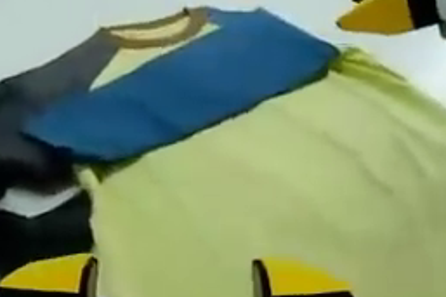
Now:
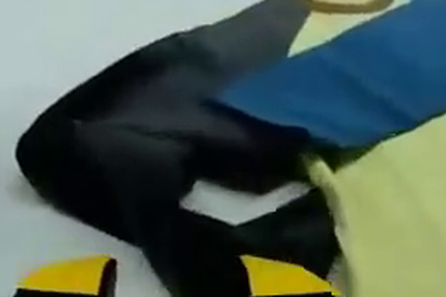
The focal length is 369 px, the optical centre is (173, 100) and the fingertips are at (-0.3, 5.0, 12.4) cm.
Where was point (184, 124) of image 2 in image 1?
[1, 149]
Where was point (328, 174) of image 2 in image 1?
[92, 179]
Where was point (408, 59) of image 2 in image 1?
[196, 82]
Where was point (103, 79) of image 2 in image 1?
out of view
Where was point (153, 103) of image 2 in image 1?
out of view
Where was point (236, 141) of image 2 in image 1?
[34, 160]
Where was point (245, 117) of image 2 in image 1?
[39, 141]
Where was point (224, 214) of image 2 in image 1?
[26, 211]
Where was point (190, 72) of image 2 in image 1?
[11, 108]
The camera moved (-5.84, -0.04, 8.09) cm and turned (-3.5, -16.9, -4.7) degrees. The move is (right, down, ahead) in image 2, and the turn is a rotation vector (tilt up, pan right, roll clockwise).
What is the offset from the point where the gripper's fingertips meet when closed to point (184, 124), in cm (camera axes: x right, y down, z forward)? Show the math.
In image 1: (1, 149)
Lens distortion: too large to triangulate
Depth ~ 20.6 cm
Right of the camera = (x - centre x) * depth / focal length = (184 - 173) * 20.6 / 369 = 0.6 cm
Down from the camera = (y - centre y) * depth / focal length = (124 - 100) * 20.6 / 369 = 1.3 cm
Offset = (right, down, depth) - fingertips = (0.6, 1.3, 20.6) - (-0.3, 5.0, 12.4) = (0.9, -3.7, 8.2) cm
Between the fingers? no
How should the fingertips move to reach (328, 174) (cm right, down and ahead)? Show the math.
In image 1: (92, 179)
Lens distortion: too large to triangulate
Depth ~ 16.5 cm
Right of the camera ~ 7.5 cm
Down from the camera ~ 3.6 cm
Offset = (right, down, depth) - fingertips = (7.5, 3.6, 16.5) - (-0.3, 5.0, 12.4) = (7.8, -1.4, 4.1) cm
Between the fingers? no
